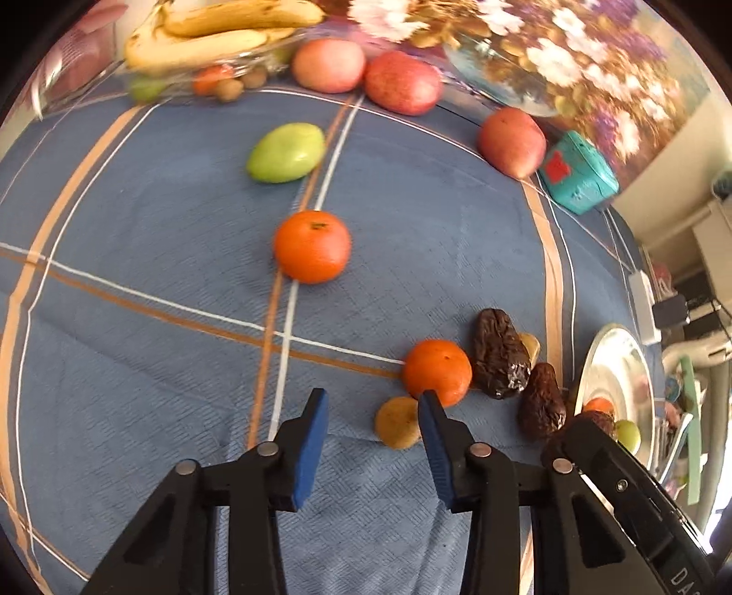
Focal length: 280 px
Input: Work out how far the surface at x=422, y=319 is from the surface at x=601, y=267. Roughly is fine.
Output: 290 millimetres.
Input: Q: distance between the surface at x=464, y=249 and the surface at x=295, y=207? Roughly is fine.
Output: 121 millimetres.
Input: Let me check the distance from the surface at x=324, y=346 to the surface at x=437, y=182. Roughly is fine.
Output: 158 millimetres.
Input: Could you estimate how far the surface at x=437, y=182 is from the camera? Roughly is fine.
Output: 204 millimetres.
